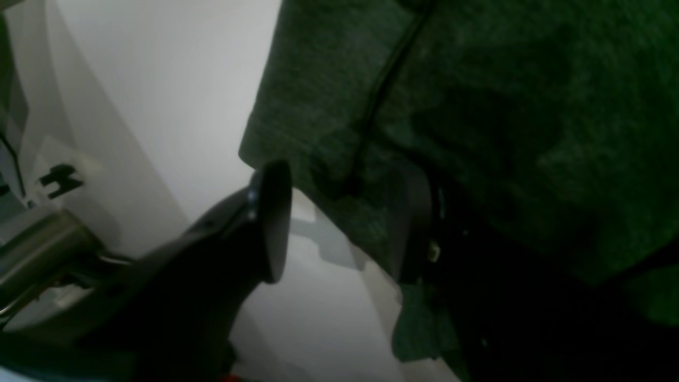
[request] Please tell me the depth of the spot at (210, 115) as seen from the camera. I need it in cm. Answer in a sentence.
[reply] From the viewpoint of this photo, the spot at (210, 115) is 16.0 centimeters away.
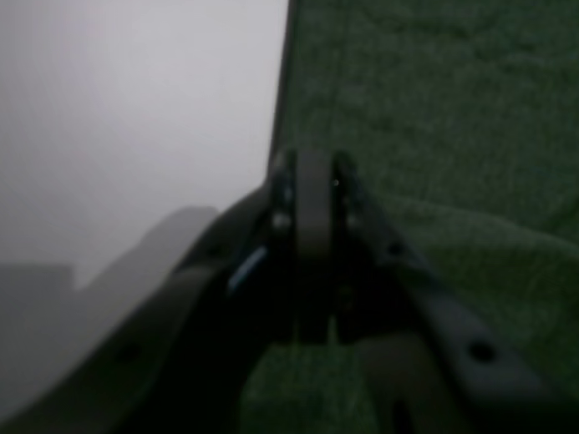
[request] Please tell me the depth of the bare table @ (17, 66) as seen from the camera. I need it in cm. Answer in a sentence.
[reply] From the viewpoint of this photo, the bare table @ (17, 66) is 17.2 centimeters away.
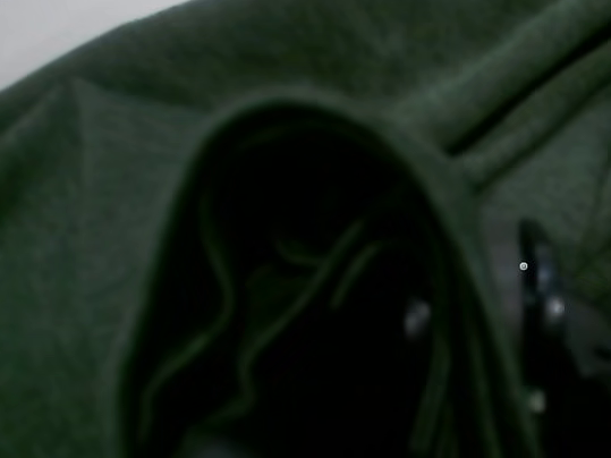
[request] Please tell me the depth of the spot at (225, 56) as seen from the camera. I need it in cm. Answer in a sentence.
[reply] From the viewpoint of this photo, the spot at (225, 56) is 15.1 centimeters away.
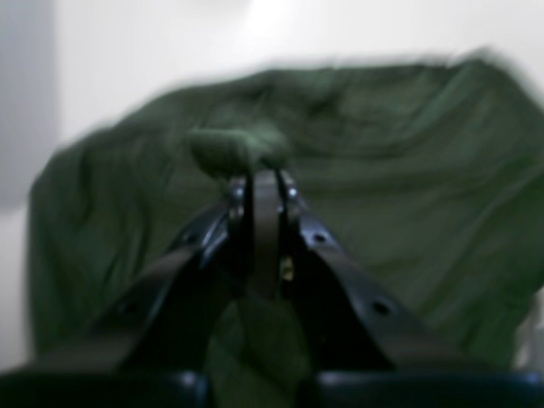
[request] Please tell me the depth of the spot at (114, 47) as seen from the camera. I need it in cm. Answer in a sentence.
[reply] From the viewpoint of this photo, the spot at (114, 47) is 34.4 centimeters away.
